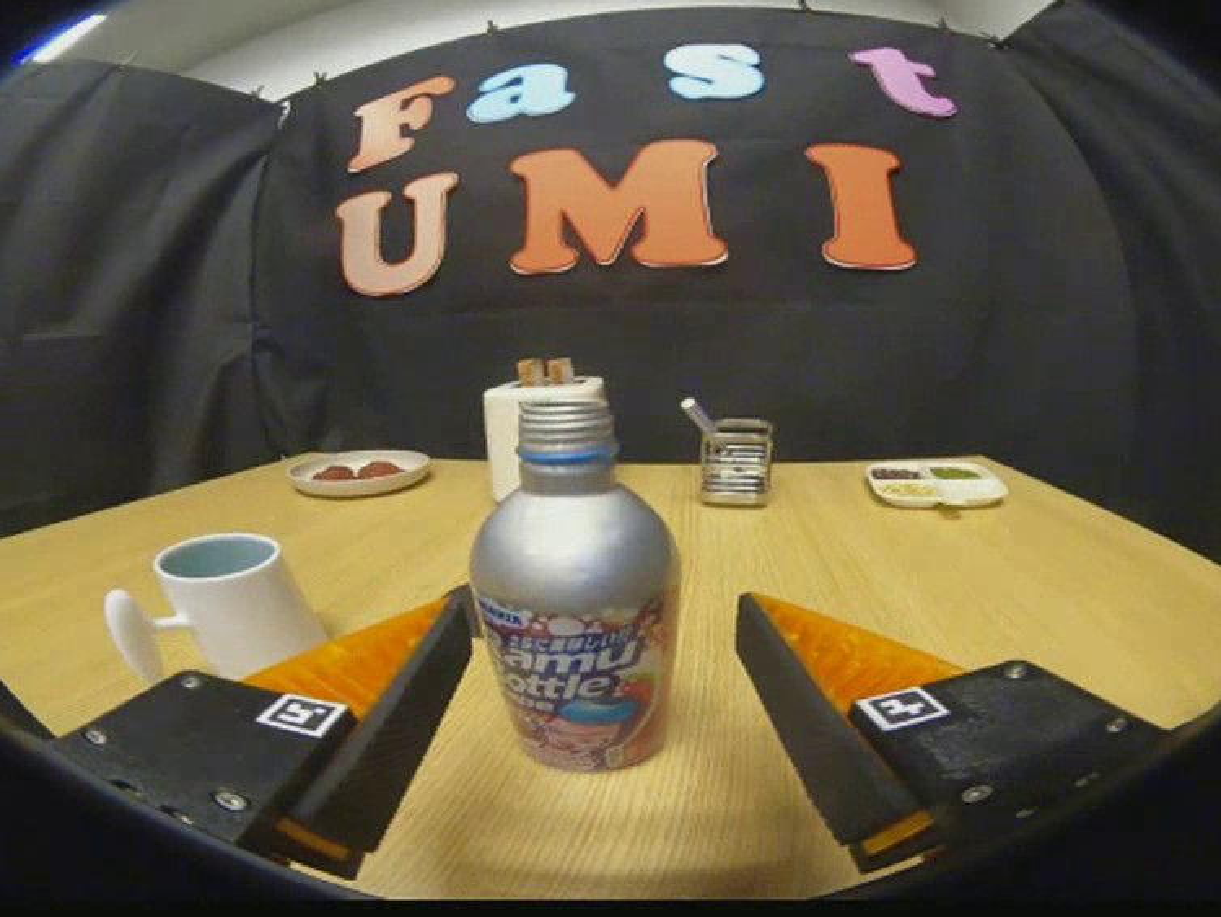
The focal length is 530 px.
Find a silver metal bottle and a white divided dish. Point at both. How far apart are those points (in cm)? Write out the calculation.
Silver metal bottle: pixel (573, 582), depth ≈ 15.7 cm
White divided dish: pixel (936, 481), depth ≈ 58.3 cm
Difference across the image ≈ 45.8 cm
Depth difference = 58.3 - 15.7 = 42.6 cm
Straight-line distance = sqrt(difference across the image^2 + depth difference^2) = sqrt(45.8^2 + 42.6^2) = 62.5 cm
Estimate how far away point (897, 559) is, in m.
0.41
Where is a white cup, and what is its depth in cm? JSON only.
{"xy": [227, 603], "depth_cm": 22.3}
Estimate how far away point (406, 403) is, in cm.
99.4
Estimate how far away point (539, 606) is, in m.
0.16
